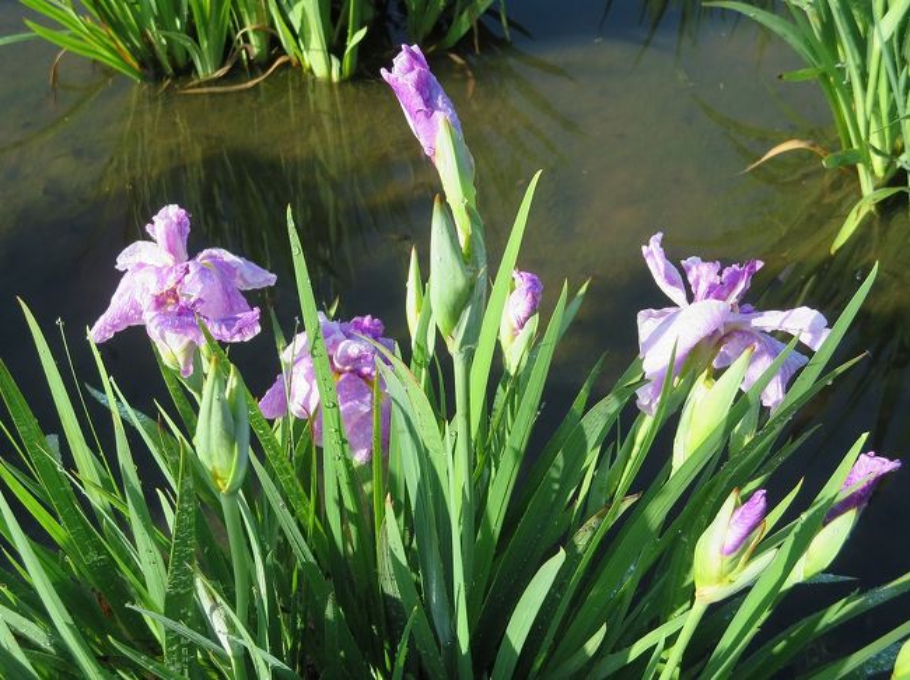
How far does the camera sit from the wilted petal at (420, 97)?
Approx. 0.899 m

How far does the camera sit from the green sheath at bud base at (223, 428)?
Approx. 0.855 m

closer one? the point at (349, 570) / the purple iris flower at (717, 325)
The purple iris flower at (717, 325)

Report the depth value at the ruffled petal at (674, 336).
Approx. 0.970 m

Is the point at (233, 428) farther from the camera than the point at (129, 575)? Reply YES or NO.
NO

how far away is the pale green bud at (447, 272) from the camera in this shot
Approx. 0.893 m

Find out if the point at (459, 270) is farther than 0.63 m from the camera
Reply YES or NO.
YES

